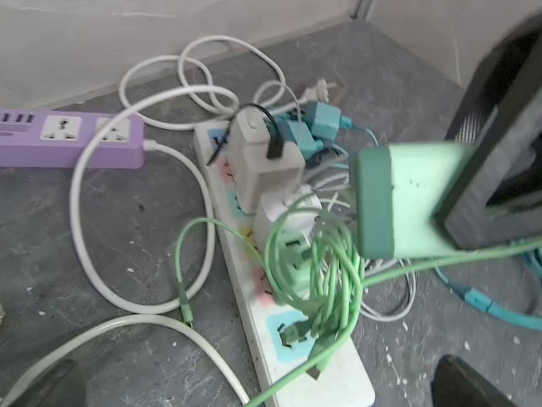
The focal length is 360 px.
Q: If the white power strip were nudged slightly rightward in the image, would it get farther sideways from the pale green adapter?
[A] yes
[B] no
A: [B] no
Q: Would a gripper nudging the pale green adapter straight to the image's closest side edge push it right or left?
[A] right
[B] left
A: [A] right
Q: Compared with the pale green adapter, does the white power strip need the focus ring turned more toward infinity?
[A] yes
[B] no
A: [A] yes
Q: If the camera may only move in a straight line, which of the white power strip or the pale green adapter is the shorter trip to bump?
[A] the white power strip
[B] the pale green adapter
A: [B] the pale green adapter
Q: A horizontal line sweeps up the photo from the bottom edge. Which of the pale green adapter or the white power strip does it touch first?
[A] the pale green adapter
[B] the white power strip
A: [B] the white power strip
